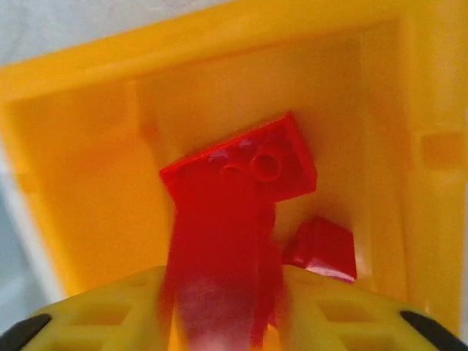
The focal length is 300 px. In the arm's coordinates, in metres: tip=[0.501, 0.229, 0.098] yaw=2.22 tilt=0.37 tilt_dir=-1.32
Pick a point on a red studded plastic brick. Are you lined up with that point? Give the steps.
Red studded plastic brick: pixel (244, 162)
Going straight down, the gripper lands at: (222, 281)
Gap right in the image ≈ -0.004 m
Gap up in the image ≈ 0.027 m
Image right, in the arm's axes = (cos(yaw), sin(yaw)) = (cos(2.22), sin(2.22)) = (-0.605, 0.797)
Image up, in the arm's axes = (-sin(yaw), cos(yaw)) = (-0.797, -0.605)
Move = gap right × image right + gap up × image up = -0.004 × (-0.605, 0.797) + 0.027 × (-0.797, -0.605) = (-0.019, -0.020) m
Goal = tip + move = (0.501, 0.229) + (-0.019, -0.020) = (0.482, 0.209) m
Distance to move = √((-0.019)² + (-0.020)²) = 0.028 m
Lined up (within 0.02 m)? 0.028 ≥ 0.02, so no
